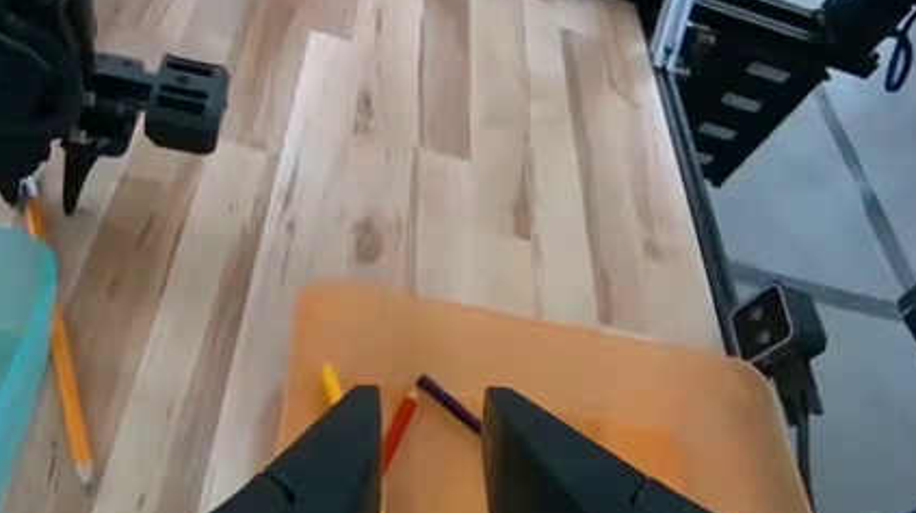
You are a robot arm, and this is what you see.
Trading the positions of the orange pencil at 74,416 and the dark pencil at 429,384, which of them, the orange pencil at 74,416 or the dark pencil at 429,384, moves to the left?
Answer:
the dark pencil
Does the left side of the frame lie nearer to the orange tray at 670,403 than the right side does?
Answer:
no
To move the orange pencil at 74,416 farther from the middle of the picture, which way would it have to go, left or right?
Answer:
left
